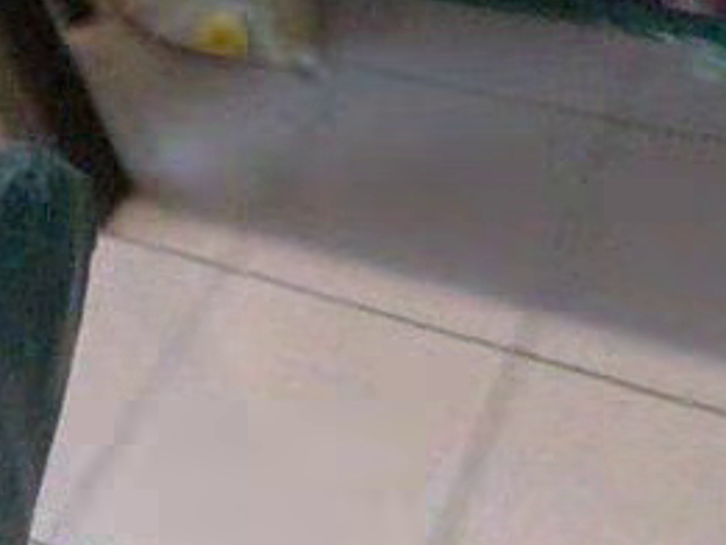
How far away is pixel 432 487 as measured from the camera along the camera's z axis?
0.871m

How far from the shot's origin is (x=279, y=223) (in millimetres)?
1033

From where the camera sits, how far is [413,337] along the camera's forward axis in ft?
3.093

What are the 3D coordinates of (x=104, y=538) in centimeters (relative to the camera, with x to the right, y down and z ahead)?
(-19.6, 20.0, 89.7)

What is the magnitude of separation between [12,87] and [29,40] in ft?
0.140

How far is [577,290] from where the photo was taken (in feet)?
3.085

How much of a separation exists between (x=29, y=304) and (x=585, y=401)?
830mm

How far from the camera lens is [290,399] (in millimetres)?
932

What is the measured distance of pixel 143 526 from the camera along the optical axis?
35.33 inches

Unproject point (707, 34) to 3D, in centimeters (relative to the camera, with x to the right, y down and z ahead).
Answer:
(34.2, -23.5, 108.4)

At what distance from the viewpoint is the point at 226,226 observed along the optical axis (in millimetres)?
1041

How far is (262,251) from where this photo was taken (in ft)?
3.340

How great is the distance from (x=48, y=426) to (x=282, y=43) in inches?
42.34

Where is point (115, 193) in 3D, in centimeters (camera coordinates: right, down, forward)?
(-22.9, -7.6, 106.2)

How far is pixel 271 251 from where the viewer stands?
1017 mm

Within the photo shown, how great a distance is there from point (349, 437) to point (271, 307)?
0.144 meters
